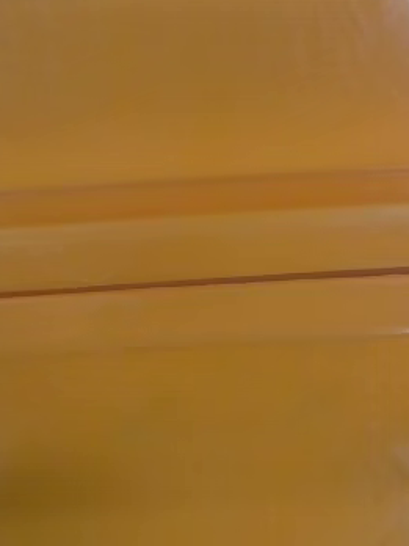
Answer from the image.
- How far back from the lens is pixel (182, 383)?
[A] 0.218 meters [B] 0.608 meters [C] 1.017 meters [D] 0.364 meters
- A
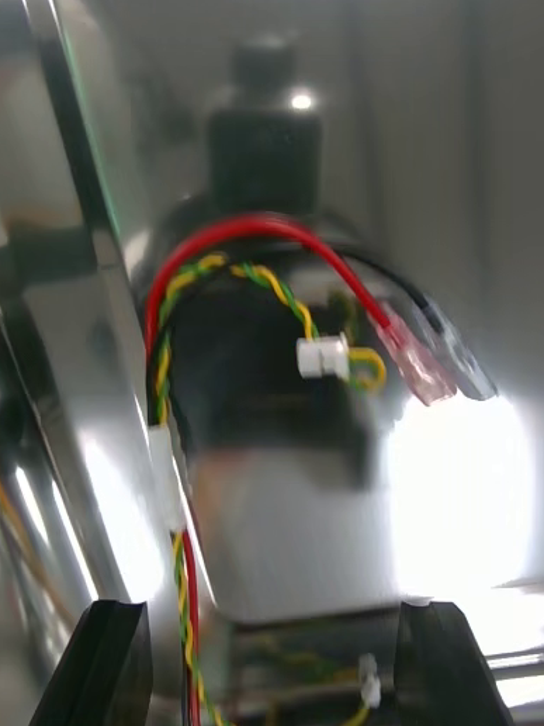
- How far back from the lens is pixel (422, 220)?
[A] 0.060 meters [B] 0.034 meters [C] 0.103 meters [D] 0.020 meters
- C
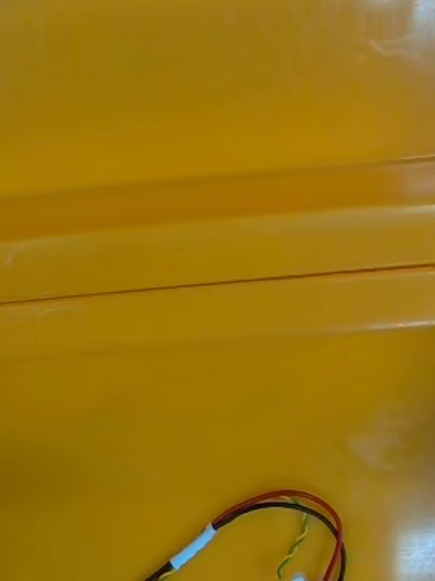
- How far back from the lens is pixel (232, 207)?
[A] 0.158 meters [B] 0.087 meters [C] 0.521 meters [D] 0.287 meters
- A
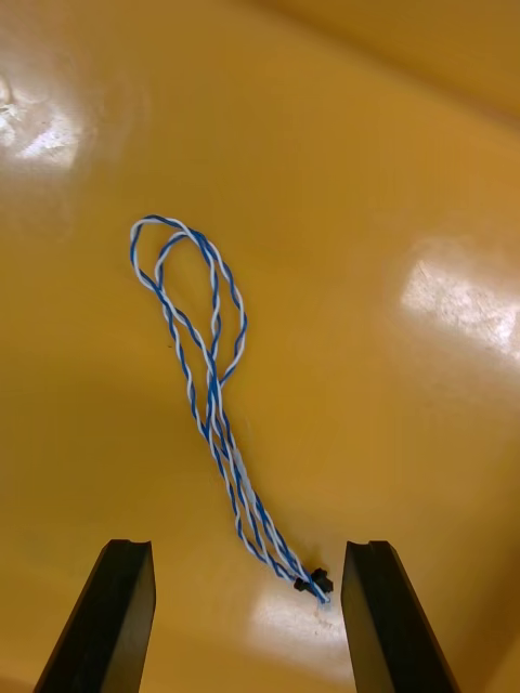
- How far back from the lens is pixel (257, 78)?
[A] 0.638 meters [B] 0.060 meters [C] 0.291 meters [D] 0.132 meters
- D
